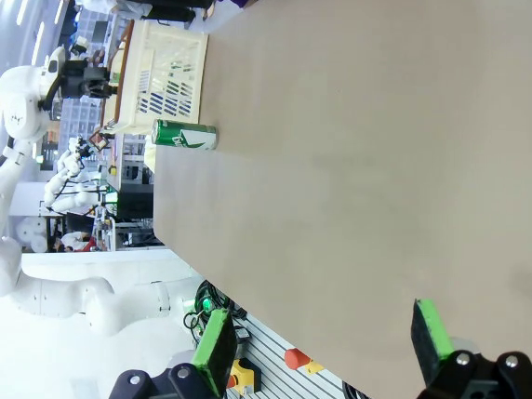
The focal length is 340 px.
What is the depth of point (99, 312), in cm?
74.5
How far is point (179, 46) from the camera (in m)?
0.676
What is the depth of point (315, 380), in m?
0.583
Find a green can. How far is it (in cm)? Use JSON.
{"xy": [168, 133], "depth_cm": 58.5}
